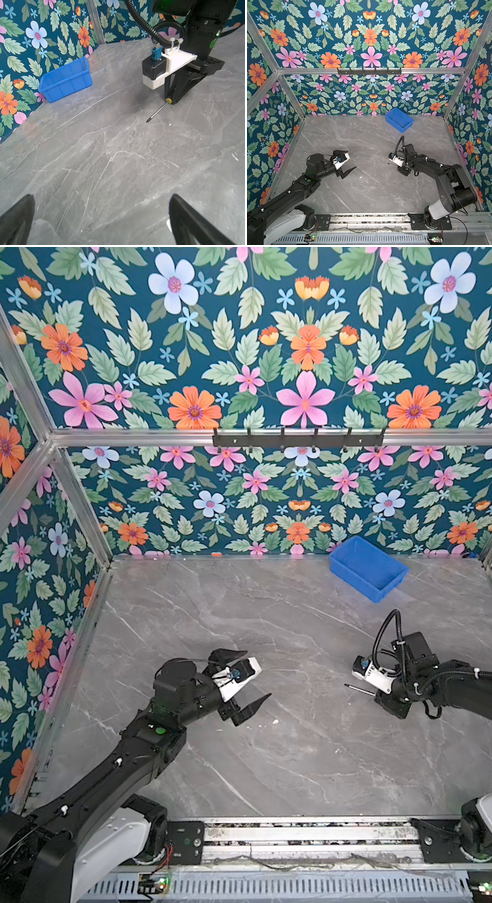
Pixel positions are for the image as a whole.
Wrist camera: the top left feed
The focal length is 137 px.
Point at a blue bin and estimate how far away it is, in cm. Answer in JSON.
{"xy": [65, 82], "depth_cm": 49.7}
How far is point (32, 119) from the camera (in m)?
0.518
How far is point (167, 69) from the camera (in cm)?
24.3
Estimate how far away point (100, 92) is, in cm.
48.8
